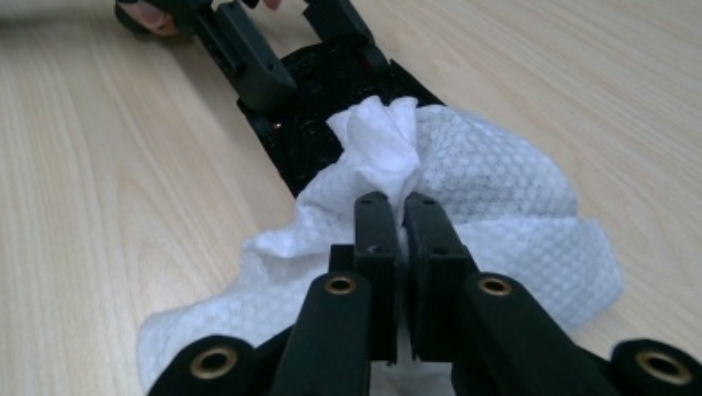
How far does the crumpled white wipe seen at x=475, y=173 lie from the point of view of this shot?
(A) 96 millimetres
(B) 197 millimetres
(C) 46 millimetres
(A) 96 millimetres

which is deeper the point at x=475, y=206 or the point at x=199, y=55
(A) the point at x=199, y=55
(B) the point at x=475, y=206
(A) the point at x=199, y=55

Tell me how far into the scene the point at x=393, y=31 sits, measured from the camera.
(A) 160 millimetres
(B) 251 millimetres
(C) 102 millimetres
(B) 251 millimetres

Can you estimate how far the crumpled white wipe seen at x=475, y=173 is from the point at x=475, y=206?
9 millimetres

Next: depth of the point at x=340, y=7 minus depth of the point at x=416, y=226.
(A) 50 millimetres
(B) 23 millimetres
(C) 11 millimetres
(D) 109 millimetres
(D) 109 millimetres

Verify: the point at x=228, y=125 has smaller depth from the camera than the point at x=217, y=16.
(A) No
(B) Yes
(A) No

